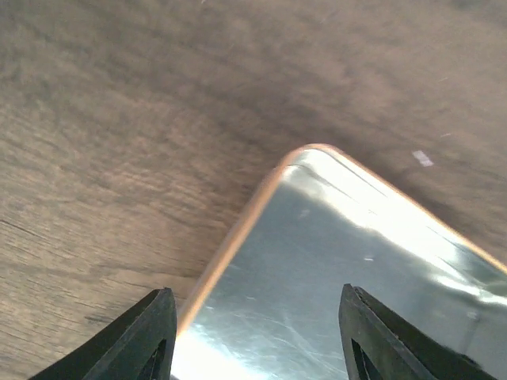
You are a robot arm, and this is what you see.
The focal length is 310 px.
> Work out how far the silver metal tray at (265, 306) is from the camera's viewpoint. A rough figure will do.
Estimated at 8 inches.
